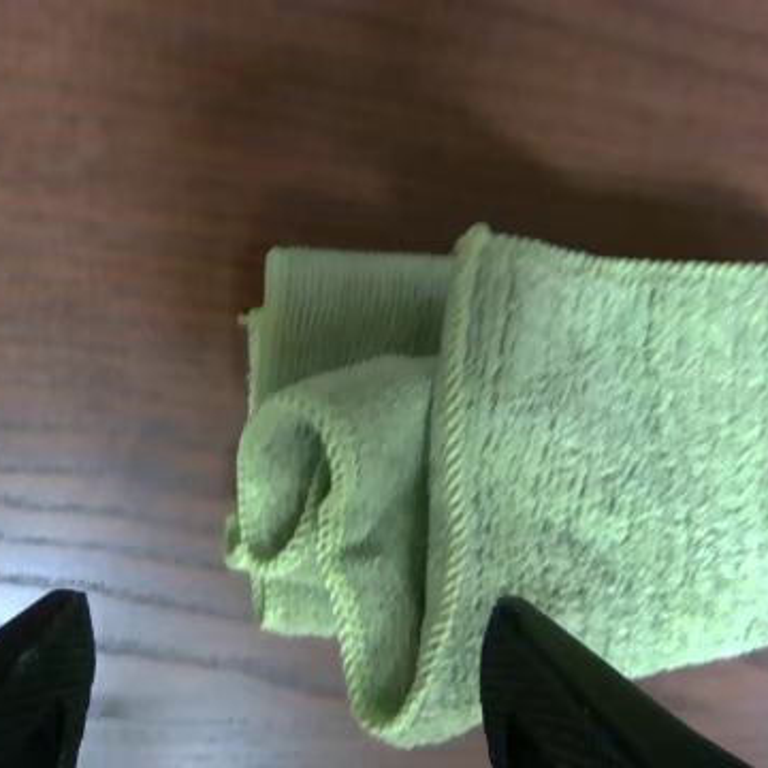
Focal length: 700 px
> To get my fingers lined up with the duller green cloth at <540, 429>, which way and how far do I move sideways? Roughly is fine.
About 6 cm to the right.
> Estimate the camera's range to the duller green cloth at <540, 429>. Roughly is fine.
Somewhere near 15 cm.
